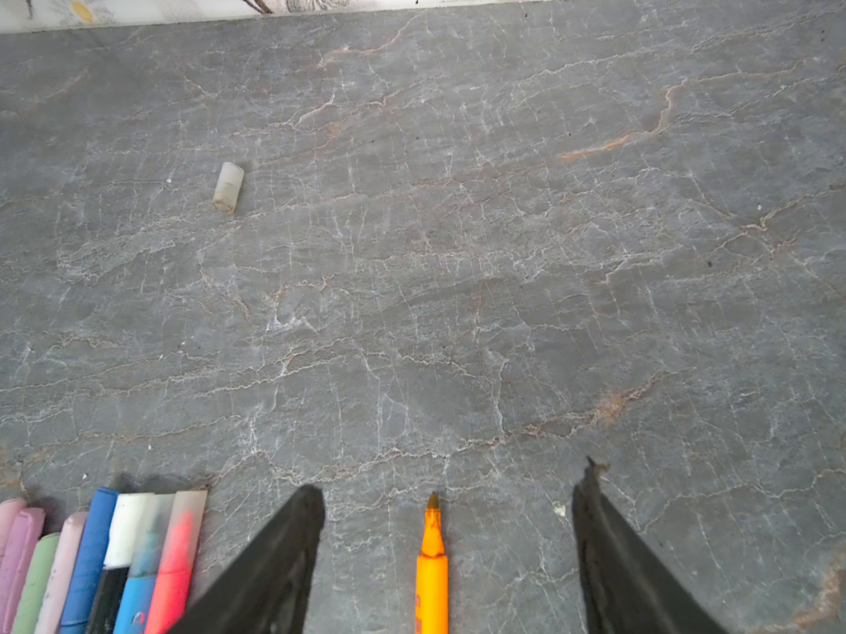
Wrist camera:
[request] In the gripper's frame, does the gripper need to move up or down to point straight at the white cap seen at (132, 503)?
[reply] You'd move down.
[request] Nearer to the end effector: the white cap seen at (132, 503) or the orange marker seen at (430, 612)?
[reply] The orange marker — that one's closer.
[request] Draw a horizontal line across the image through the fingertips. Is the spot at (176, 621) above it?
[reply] No.
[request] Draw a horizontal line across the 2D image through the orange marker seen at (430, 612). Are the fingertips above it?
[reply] Yes.
